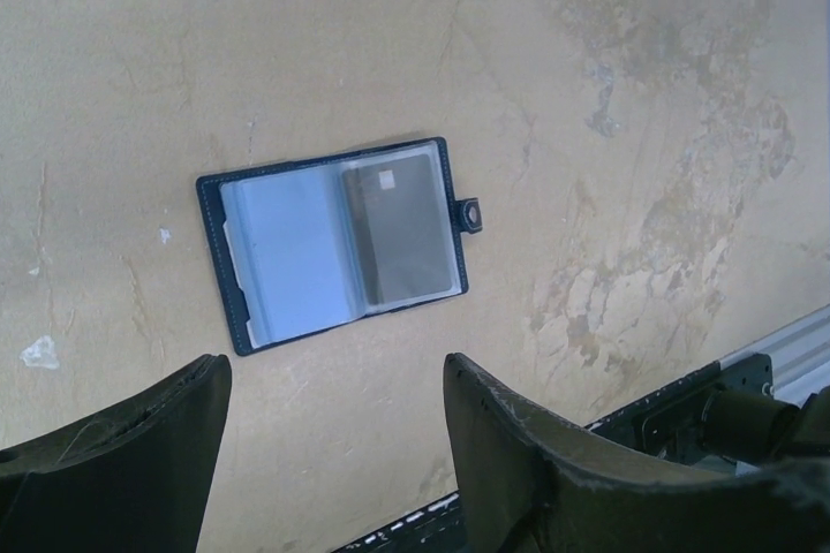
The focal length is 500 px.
### How far must you still advance to be level with the grey credit card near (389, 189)?
1) 88 millimetres
2) 297 millimetres
3) 161 millimetres
4) 548 millimetres
3)

### how far in front of the tool tip is the card holder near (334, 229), along the approach
1) 235 millimetres
2) 139 millimetres
2)

### which way to nudge the arm for the grey credit card, left or right
1) left
2) right
2)

